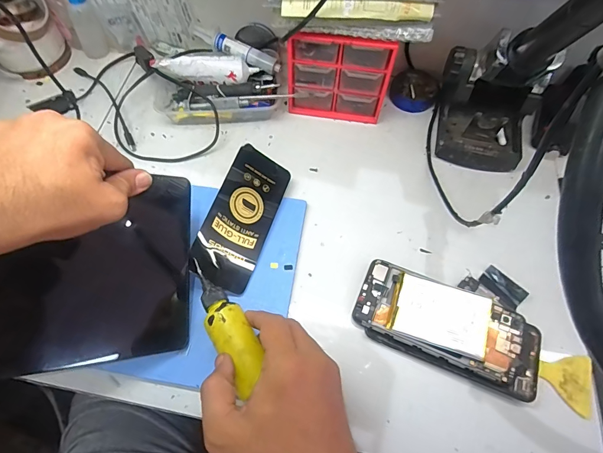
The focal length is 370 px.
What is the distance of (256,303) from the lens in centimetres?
38.3

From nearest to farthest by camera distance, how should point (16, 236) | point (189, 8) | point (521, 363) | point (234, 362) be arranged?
point (16, 236) < point (234, 362) < point (521, 363) < point (189, 8)

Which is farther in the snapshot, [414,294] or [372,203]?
[372,203]

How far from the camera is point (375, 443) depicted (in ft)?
1.090

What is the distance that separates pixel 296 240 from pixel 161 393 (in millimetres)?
205

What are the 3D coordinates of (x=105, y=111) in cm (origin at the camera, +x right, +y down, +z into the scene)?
(-27.4, -16.0, 50.6)

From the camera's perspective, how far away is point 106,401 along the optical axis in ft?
1.697

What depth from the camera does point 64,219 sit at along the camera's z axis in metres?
0.252

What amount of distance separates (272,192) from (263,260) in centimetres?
8.0

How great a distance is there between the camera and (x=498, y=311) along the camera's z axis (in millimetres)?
377

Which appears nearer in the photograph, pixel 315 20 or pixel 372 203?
pixel 315 20

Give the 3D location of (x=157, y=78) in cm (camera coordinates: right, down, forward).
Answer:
(-19.7, -20.3, 50.0)

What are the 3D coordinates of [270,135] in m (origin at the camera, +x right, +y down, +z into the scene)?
(-0.042, -0.121, 0.493)

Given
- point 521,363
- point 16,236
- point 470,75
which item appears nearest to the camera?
point 16,236

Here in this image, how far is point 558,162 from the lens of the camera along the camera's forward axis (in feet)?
1.571

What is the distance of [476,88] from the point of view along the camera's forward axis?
0.443 meters

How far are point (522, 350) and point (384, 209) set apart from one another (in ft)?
0.658

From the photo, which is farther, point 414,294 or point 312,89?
point 312,89

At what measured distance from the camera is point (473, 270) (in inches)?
16.16

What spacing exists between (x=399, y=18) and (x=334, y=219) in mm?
219

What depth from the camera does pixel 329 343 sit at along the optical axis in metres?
0.375

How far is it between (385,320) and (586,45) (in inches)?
16.89

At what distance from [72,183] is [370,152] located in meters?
0.349
